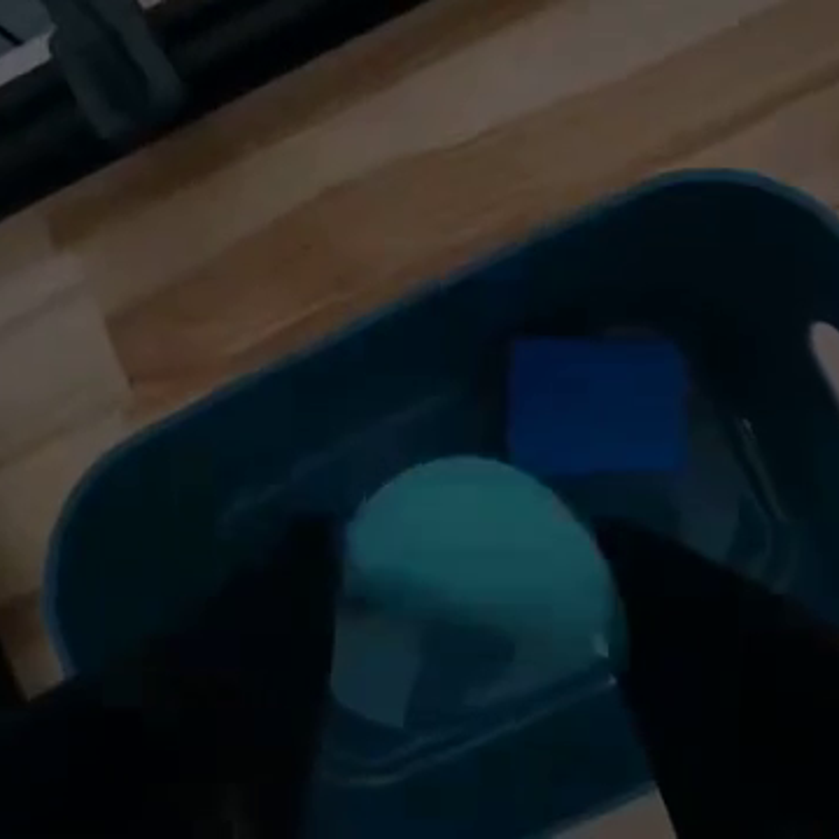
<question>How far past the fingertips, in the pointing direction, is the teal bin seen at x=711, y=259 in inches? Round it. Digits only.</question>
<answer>2</answer>
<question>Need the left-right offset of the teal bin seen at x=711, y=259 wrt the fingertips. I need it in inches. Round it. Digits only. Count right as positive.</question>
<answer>2</answer>
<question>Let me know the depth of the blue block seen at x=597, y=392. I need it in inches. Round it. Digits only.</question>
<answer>6</answer>
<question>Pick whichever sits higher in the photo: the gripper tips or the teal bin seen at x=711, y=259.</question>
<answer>the teal bin seen at x=711, y=259</answer>
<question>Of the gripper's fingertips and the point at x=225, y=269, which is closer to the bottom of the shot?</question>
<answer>the gripper's fingertips</answer>
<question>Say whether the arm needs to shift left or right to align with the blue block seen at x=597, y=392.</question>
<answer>right</answer>
